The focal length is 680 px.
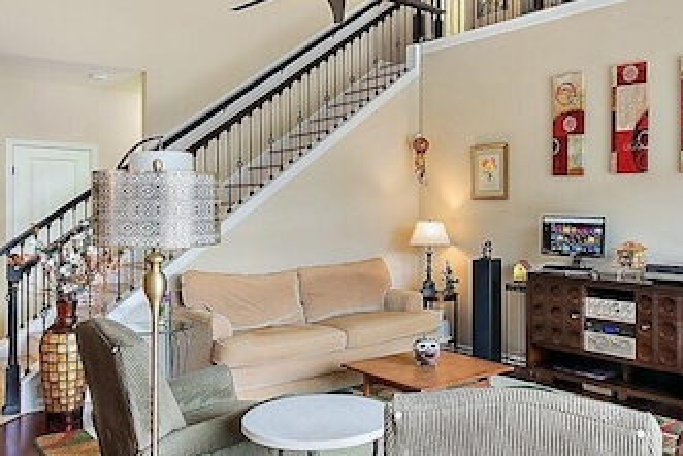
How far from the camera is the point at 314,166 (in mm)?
6679

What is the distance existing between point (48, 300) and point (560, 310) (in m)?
4.62

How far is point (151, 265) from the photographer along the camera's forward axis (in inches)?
100

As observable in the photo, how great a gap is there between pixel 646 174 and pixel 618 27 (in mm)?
1246

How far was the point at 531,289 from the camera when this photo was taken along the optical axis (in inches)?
223

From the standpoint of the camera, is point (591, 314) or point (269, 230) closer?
point (591, 314)

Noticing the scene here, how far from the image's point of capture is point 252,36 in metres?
7.85

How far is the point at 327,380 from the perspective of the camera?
5668 millimetres

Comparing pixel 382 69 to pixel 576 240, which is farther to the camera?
pixel 382 69

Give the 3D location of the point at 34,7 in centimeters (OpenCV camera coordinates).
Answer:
(-274, -201, 645)

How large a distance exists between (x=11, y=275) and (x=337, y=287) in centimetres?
256

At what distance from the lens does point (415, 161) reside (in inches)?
289

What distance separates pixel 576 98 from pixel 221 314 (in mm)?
3471

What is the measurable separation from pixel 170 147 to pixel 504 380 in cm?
395

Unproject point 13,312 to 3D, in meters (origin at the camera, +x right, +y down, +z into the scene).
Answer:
(-2.38, 0.60, 5.45)

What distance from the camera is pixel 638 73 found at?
515 cm

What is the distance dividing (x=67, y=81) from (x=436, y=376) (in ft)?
18.2

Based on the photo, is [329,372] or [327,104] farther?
[327,104]

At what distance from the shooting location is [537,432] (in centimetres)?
180

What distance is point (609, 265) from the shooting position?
546 cm

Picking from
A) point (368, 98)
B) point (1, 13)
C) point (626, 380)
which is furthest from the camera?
point (368, 98)

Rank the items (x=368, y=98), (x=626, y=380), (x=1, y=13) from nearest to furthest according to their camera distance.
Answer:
1. (x=626, y=380)
2. (x=1, y=13)
3. (x=368, y=98)

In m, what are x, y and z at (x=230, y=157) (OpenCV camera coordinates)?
(-1.20, -0.79, 7.73)
